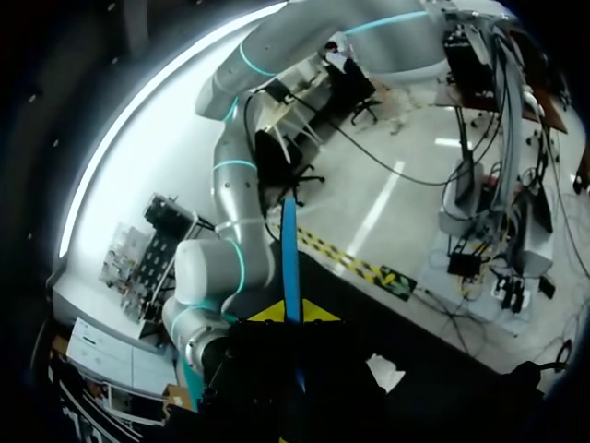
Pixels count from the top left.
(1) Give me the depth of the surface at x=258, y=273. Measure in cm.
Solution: 33.0
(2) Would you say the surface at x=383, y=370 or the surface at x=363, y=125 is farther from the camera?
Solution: surface at x=363, y=125
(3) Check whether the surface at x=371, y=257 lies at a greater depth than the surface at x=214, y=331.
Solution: yes
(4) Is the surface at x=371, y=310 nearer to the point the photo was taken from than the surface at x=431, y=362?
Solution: no
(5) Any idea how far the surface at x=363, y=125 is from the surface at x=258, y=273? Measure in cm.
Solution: 264.2
